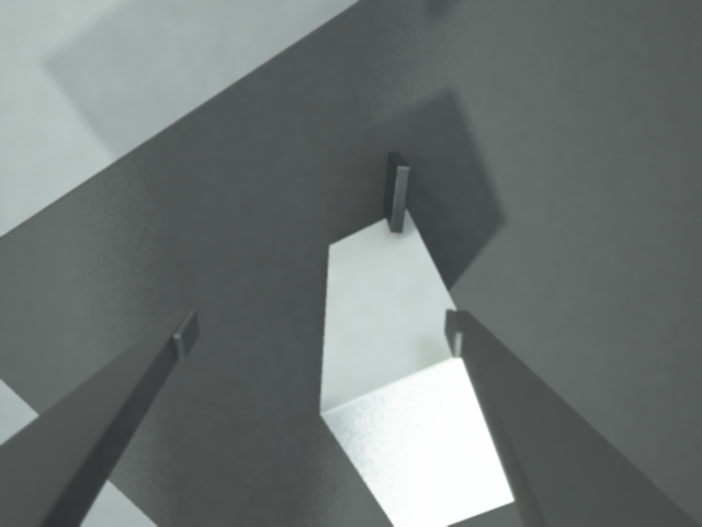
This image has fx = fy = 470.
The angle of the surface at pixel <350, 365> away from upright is 0°.
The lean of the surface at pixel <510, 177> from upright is 90°.
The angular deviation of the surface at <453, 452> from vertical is 90°.
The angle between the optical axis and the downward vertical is 22°.
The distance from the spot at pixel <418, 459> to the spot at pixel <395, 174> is 7 inches.
